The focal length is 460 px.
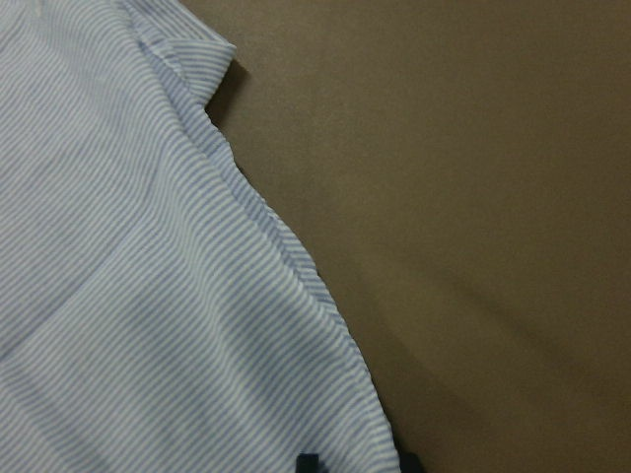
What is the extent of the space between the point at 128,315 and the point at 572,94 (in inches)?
7.25

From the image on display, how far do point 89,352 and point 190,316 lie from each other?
0.131 feet

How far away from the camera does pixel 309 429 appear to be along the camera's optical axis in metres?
0.153

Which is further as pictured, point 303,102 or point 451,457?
point 303,102

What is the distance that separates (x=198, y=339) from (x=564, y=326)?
0.127m

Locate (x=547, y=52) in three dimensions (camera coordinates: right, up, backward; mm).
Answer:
(89, 70, -175)

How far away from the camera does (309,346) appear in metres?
0.157

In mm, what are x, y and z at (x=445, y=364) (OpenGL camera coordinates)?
(44, -44, -156)

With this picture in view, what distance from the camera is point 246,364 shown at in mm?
156

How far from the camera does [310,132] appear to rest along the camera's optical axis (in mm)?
182

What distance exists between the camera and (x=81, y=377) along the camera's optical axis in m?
0.167

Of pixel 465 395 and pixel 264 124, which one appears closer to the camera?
pixel 465 395

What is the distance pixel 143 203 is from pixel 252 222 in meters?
0.047

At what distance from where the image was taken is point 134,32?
0.631 ft

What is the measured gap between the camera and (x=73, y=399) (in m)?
0.166

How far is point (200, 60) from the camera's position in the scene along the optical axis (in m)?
0.189

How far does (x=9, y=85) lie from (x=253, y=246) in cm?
14.3

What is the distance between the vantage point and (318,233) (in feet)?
0.565

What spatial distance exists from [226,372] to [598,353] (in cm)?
12.5

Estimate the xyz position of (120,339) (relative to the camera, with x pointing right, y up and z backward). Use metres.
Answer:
(-0.072, -0.038, -0.167)

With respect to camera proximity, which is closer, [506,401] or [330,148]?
[506,401]
